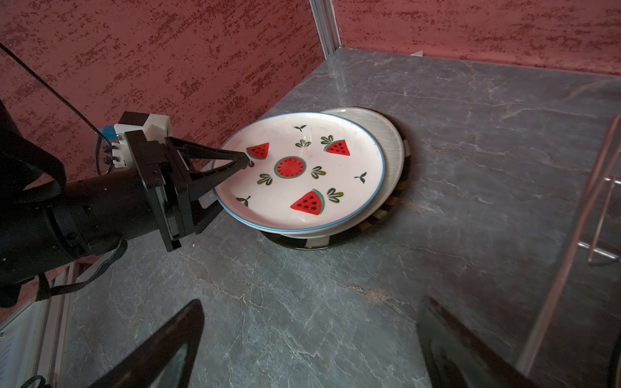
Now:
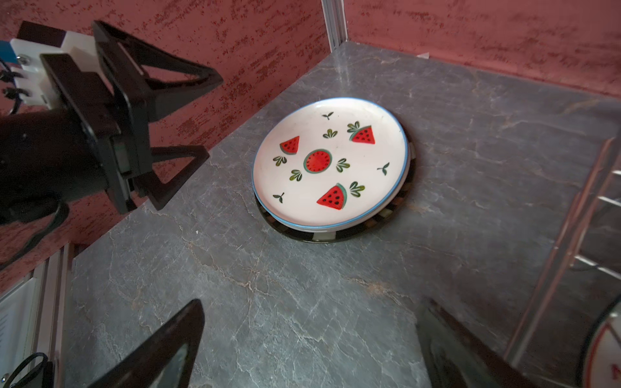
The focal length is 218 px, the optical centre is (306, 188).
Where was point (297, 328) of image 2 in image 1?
[291, 342]
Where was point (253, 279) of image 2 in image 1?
[247, 292]
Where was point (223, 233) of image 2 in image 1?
[218, 245]
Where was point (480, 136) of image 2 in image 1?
[479, 128]
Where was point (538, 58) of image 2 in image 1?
[536, 44]
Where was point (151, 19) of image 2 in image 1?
[146, 41]
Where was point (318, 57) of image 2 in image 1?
[313, 65]
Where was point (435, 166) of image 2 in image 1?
[433, 163]
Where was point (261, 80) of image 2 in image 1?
[256, 92]
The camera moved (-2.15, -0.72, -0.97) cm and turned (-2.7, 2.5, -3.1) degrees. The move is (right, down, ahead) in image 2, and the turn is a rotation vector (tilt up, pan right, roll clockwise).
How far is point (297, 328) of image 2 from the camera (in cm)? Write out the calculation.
In image 1: (291, 342)
Lens distortion: small, but non-square pixels can throw off triangulation
Estimated depth ≈ 22.7 cm
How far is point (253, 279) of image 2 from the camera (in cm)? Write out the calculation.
In image 1: (247, 292)
Lens distortion: small, but non-square pixels can throw off triangulation
Estimated depth ≈ 27.0 cm
